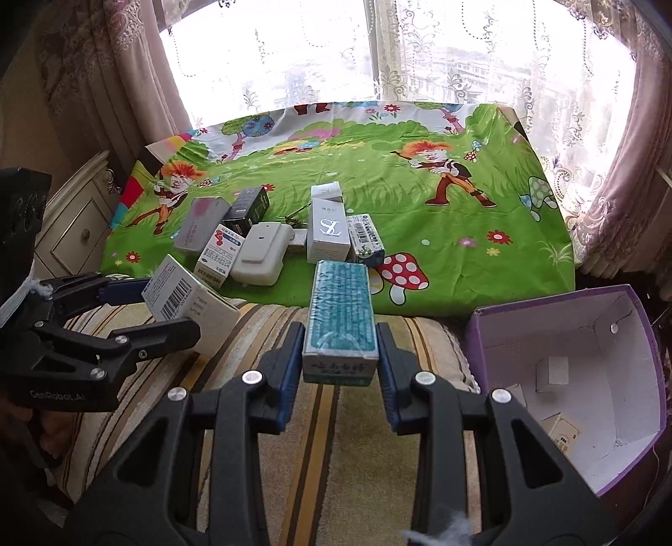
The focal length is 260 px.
How much more depth does the spot at (536, 134) have than the spot at (302, 432)?
[A] 59.9 inches
[B] 34.4 inches
[C] 19.8 inches
[C]
How much more depth does the spot at (250, 243) have than the narrow teal-topped box seen at (340, 319)?
[A] 27.1 inches
[B] 8.0 inches
[C] 49.9 inches
[D] 14.7 inches
[B]
How much more depth does the spot at (243, 256) have than the spot at (279, 474)?
[A] 5.1 inches
[B] 1.9 inches
[C] 8.4 inches
[D] 3.1 inches
[C]
How much more depth does the spot at (163, 179) have than the spot at (536, 272)?
[A] 10.4 inches
[B] 58.9 inches
[C] 18.5 inches
[D] 33.0 inches
[A]
